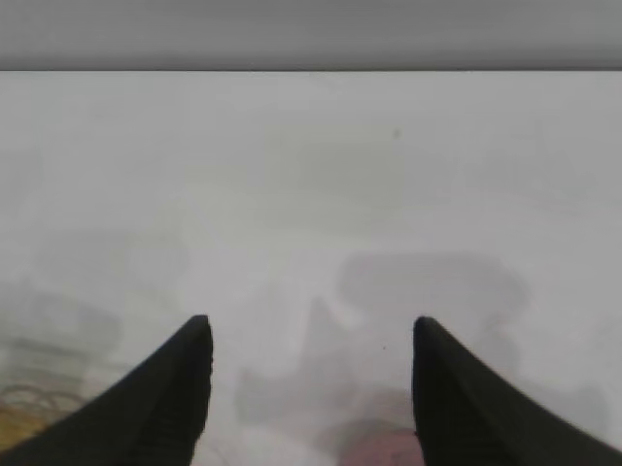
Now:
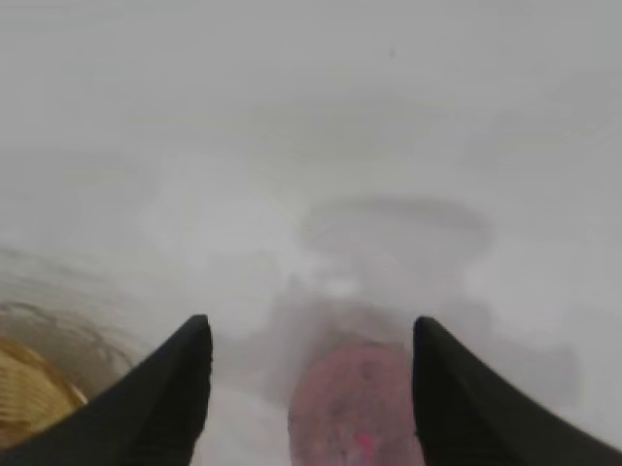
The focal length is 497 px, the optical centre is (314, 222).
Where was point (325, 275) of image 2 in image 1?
[354, 357]
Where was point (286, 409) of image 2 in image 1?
out of view
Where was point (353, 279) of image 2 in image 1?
[382, 360]
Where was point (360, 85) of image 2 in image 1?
[374, 172]
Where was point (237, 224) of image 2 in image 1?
[267, 311]
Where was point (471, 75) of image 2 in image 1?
[479, 156]
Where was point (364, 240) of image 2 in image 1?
[391, 320]
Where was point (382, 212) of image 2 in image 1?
[406, 291]
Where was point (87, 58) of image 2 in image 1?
[126, 165]
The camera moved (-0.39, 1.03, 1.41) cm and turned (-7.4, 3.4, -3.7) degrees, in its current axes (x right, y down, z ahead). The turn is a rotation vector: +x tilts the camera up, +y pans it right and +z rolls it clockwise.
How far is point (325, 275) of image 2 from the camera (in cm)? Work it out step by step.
Same point in image 1: (354, 357)
Lens distortion: small
With the camera's turn undone = (354, 357) rotated by (7.4, -3.4, 3.7) degrees = (317, 291)
Shift in y = 291 − 275 = 16 px
Pixels from centre = 291 − 222 = 69 px
Depth = (focal length × move down − pixels from centre × move ahead) ÷ shift = (497 × 1.03 − 69 × 1.41) ÷ 16 = (511.91 − 97.29) ÷ 16 = 414.62 ÷ 16 = 25.9 cm
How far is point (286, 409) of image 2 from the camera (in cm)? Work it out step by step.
Same point in image 1: out of view, so can't triangulate
Depth by eye ≈ 25.5 cm
